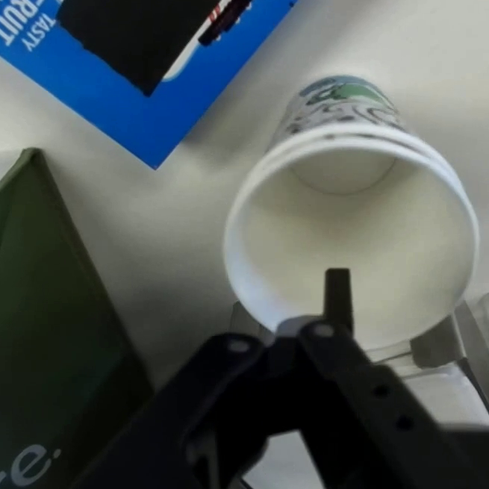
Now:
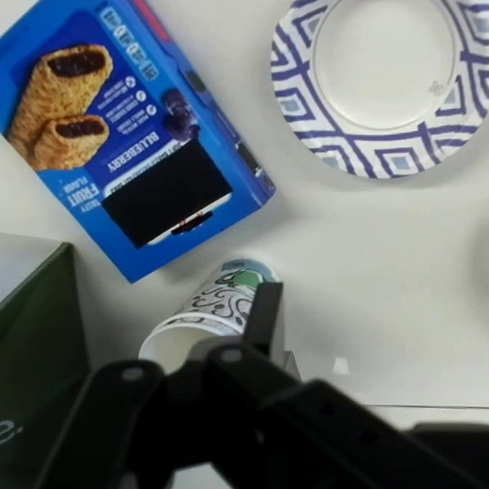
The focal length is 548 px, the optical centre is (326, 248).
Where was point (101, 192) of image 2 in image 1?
out of view
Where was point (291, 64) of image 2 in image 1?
out of view
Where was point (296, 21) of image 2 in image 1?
out of view
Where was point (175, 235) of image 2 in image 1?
[206, 46]
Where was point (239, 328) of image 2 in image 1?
[403, 145]
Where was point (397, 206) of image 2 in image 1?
out of view
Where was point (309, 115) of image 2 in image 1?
out of view
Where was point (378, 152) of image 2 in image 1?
out of view
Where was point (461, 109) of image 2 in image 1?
out of view
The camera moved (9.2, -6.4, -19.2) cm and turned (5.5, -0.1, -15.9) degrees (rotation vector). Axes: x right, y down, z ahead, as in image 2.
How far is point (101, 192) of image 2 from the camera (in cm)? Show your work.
Match in image 1: out of view, so can't triangulate
Depth ≈ 42.2 cm
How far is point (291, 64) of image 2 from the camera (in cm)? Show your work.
Match in image 1: out of view, so can't triangulate
Depth ≈ 37.1 cm
